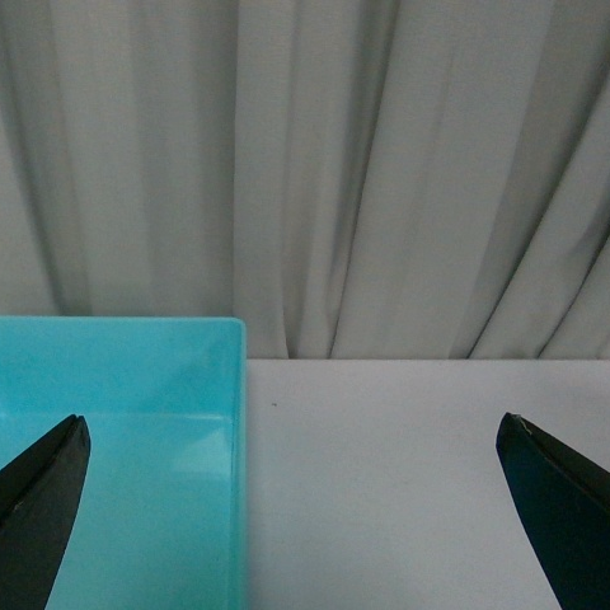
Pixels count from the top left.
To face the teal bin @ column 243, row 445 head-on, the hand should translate 0.6 centimetres left and 15.1 centimetres down.
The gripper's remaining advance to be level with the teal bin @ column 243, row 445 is 14.5 centimetres.
